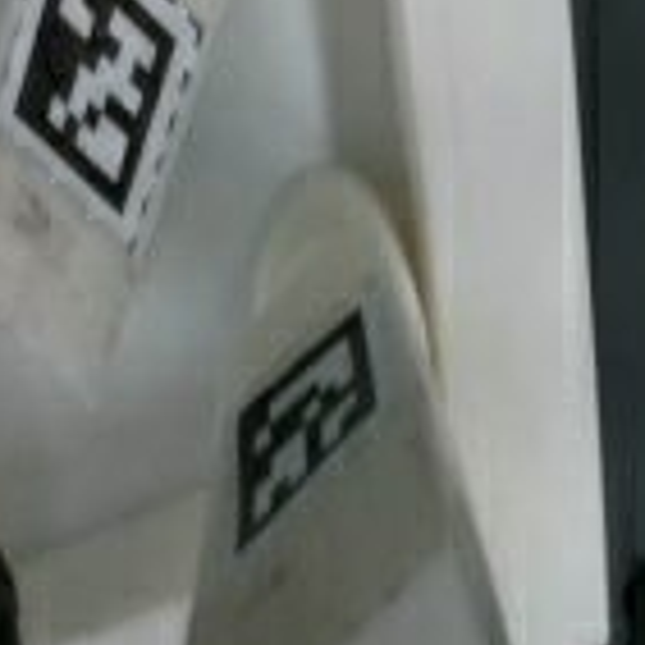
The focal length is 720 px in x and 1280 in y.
Is point [354, 166] more remote from the camera than point [386, 464]?
A. No
B. Yes
B
Who is nearer to the camera, point [276, 551] or point [423, 217]?
A. point [276, 551]
B. point [423, 217]
A
Looking at this photo, is point [510, 267] farther from the camera than point [633, 208]?
A. Yes
B. No
B
what depth is point [500, 235] at
A. 8 cm
B. 21 cm
C. 13 cm
C
